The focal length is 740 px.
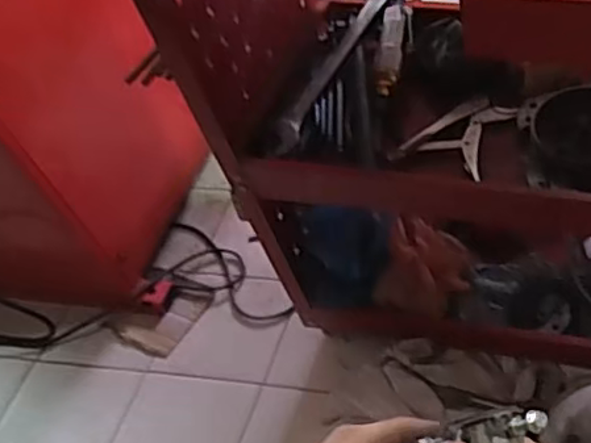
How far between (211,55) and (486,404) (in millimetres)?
591

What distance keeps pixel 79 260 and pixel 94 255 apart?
25mm

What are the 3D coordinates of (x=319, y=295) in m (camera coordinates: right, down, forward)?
(0.043, 0.117, 1.181)

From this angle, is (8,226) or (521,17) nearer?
(521,17)

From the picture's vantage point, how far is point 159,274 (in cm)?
144.4

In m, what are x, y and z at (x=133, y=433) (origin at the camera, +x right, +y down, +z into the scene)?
(-0.242, 0.337, 1.246)

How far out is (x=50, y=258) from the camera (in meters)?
1.390

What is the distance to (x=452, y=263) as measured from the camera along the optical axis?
109.5cm

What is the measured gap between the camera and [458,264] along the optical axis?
1096mm

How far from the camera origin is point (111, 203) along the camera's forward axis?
155.3cm

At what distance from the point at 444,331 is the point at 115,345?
59.0 centimetres

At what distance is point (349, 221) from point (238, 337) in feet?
1.166

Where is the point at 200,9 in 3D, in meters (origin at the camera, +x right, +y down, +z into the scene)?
(-0.096, -0.237, 0.901)

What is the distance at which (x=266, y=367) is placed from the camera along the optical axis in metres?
1.245

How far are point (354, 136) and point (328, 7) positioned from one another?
11.98 inches

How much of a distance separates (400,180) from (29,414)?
2.580 ft

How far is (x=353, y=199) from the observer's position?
92.3 centimetres

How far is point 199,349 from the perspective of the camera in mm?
1312

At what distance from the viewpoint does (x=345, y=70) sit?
104.8 cm

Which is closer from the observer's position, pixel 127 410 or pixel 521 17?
pixel 521 17
